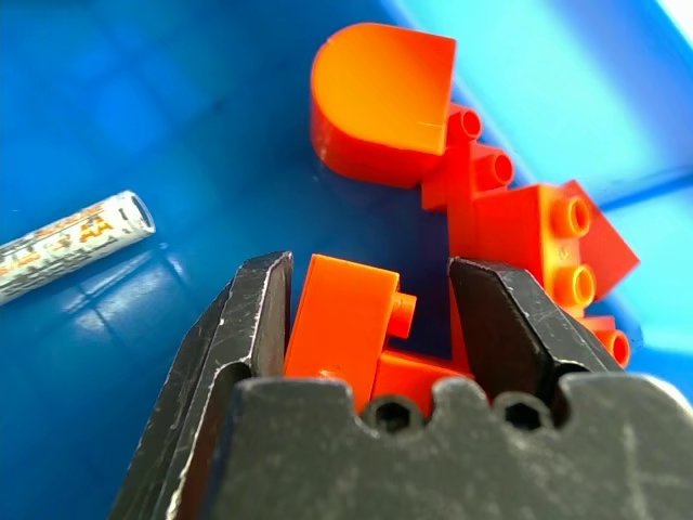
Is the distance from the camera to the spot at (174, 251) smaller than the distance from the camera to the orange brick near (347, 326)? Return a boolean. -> False
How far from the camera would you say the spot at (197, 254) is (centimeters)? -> ~11.6 cm
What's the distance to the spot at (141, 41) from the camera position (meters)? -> ~0.122 m
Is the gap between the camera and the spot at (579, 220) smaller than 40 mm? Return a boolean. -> False
